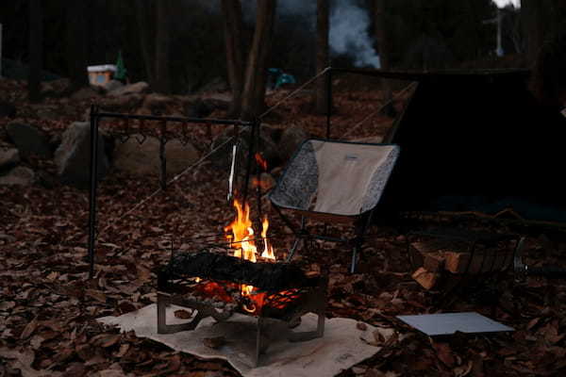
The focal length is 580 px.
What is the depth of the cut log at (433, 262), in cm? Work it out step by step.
Opposite edges: (423, 262), (444, 262)
Real size: about 15.4 cm
Apparent size = 444 - 423 = 21 px
Distance from the camera = focal length * real size / apparent size = 580 * 15.4 / 21 = 425.3 cm
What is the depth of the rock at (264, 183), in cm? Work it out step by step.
Opposite edges: (249, 182), (275, 182)
Real size: about 35.7 cm
Apparent size = 275 - 249 = 26 px
Distance from the camera = focal length * real size / apparent size = 580 * 35.7 / 26 = 796.4 cm
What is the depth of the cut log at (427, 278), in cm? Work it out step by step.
Opposite edges: (412, 274), (436, 283)
Real size: about 18.7 cm
Apparent size = sqrt((436 - 412)^2 + (283 - 274)^2) = 26 px
Distance from the camera = focal length * real size / apparent size = 580 * 18.7 / 26 = 417.2 cm
